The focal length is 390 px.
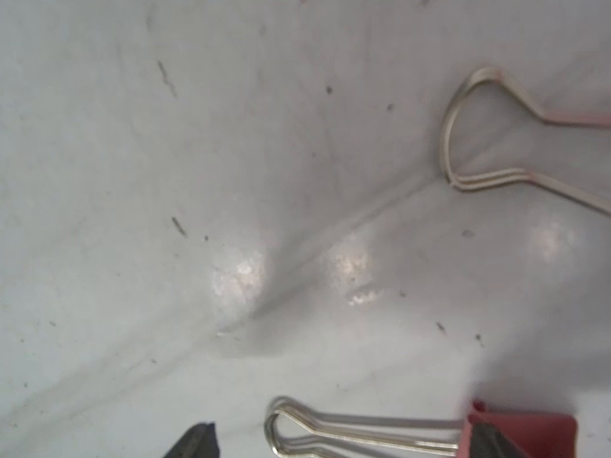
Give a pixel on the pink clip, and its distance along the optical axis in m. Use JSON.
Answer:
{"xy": [541, 442], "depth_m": 0.091}

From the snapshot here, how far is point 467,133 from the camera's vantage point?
6.7 centimetres

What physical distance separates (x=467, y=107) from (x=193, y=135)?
54 mm

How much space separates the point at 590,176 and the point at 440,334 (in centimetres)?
4.3

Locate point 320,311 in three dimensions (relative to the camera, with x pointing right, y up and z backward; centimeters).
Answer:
(0.4, -1.8, -9.3)

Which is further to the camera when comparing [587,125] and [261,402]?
[261,402]

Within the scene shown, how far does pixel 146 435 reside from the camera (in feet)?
0.445

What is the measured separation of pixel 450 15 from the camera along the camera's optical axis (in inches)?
2.37

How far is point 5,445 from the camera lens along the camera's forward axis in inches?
6.44

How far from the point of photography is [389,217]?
0.256ft

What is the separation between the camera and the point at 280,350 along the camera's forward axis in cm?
10.2

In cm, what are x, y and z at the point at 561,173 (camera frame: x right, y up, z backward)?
(4.5, 0.9, -6.5)

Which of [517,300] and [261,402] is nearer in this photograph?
[517,300]

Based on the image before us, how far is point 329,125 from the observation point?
0.074 m

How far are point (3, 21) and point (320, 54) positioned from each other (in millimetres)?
64

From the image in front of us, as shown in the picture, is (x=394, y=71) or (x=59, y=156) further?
(x=59, y=156)

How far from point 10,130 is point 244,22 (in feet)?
0.200

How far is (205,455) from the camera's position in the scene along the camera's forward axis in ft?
0.302
